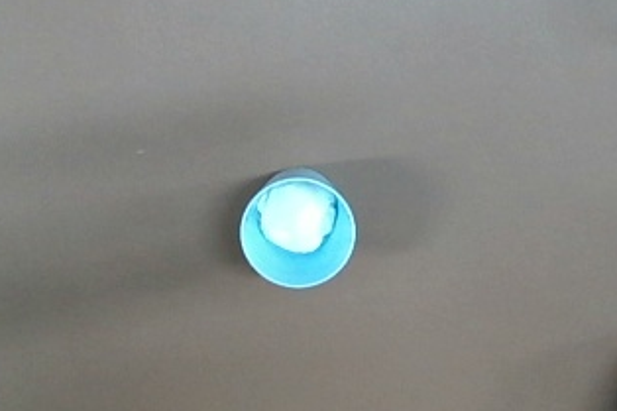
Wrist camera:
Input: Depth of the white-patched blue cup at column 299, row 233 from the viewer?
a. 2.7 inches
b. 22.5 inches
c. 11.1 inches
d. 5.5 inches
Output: b. 22.5 inches
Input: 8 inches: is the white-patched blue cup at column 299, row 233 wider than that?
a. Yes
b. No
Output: b. No
